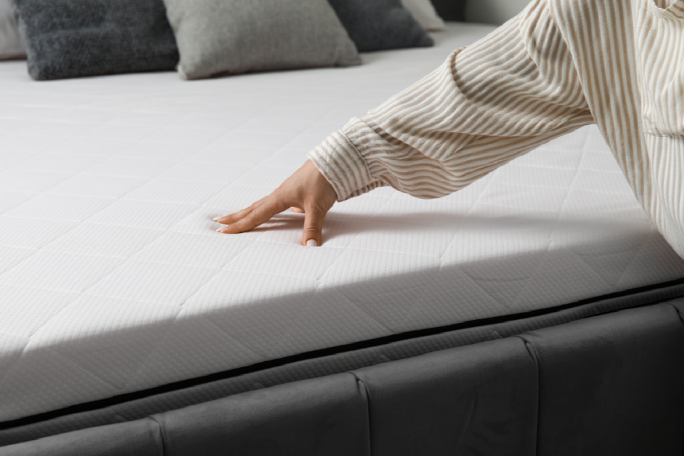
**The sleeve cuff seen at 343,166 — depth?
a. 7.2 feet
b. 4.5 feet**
b.

